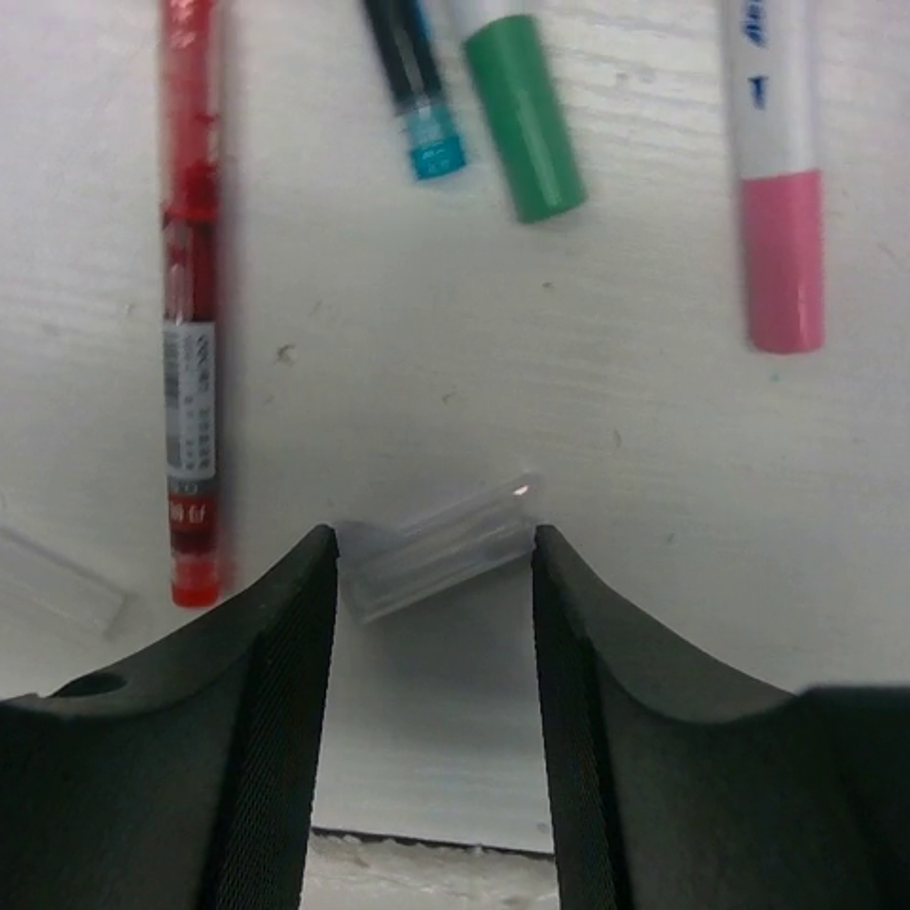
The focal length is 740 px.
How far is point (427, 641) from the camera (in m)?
0.159
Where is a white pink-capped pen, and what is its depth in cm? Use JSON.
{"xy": [772, 95], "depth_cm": 11.6}
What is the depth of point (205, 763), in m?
0.074
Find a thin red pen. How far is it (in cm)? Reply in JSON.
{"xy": [190, 52], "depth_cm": 11.8}
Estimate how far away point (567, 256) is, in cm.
13.3
